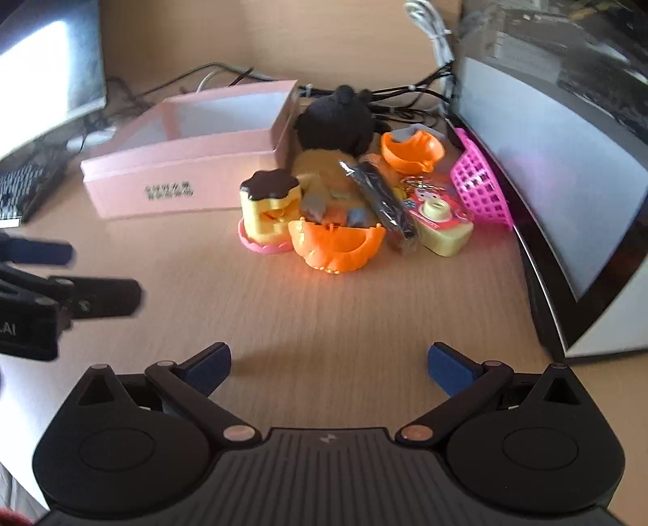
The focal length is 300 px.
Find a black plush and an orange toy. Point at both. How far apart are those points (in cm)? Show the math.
Black plush: pixel (338, 121), depth ≈ 24.7 cm
Orange toy: pixel (331, 249), depth ≈ 17.6 cm
Offset in the image plane ≈ 12.3 cm
Depth offset = 24.7 − 17.6 = 7.1 cm
Distance = √(offset in the image plane² + depth offset²) = √(12.3² + 7.1²) = 14.2 cm
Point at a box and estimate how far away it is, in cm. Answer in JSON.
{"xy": [185, 155], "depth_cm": 20.8}
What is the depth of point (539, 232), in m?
0.165
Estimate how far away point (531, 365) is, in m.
0.144
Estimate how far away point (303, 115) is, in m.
0.256
